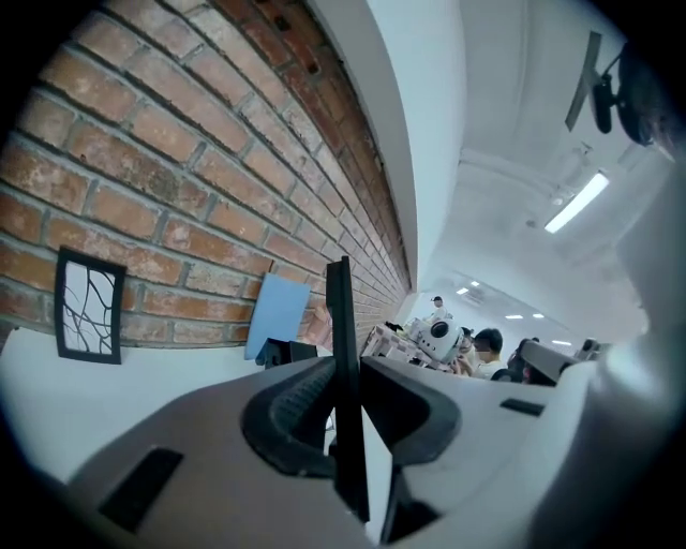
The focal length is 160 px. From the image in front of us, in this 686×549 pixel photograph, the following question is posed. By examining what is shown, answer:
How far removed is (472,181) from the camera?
173.7cm

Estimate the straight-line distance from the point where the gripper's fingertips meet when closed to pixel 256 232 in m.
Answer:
0.291

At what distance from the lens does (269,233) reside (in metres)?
0.315

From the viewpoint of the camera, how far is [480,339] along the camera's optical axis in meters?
1.025

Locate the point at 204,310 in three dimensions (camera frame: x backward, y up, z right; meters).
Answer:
(-0.252, -0.068, -0.271)

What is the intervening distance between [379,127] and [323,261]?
0.422 metres

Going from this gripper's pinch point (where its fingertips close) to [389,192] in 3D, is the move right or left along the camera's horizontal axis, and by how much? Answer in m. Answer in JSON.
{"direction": "right", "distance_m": 0.196}

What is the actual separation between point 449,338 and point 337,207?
1.421 meters

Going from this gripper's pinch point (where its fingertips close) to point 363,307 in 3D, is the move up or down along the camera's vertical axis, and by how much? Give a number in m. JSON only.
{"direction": "down", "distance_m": 0.150}

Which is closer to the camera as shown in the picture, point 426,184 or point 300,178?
point 300,178

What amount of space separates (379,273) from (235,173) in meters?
0.920

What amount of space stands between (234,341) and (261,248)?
0.238 metres

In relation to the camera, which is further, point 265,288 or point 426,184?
point 426,184

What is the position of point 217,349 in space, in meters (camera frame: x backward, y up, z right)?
(-0.293, -0.167, -0.289)

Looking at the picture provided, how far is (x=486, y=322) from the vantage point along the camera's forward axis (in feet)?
11.720

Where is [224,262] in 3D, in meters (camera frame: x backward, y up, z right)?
(-0.259, 0.025, -0.222)

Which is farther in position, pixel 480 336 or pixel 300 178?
pixel 480 336

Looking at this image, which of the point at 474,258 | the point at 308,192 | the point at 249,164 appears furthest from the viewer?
the point at 474,258

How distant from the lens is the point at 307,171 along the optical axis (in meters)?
0.318

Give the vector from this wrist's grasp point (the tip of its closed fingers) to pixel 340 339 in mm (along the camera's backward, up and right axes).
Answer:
(4, 10, -11)

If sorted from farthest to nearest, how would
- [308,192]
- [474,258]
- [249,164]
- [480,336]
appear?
[474,258] > [480,336] > [308,192] > [249,164]

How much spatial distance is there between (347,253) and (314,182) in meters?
0.300

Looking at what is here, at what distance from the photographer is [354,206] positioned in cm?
51.0

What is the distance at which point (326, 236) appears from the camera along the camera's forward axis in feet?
1.525

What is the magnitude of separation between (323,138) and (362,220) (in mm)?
327

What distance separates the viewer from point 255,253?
307mm

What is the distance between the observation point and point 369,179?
1.671 feet
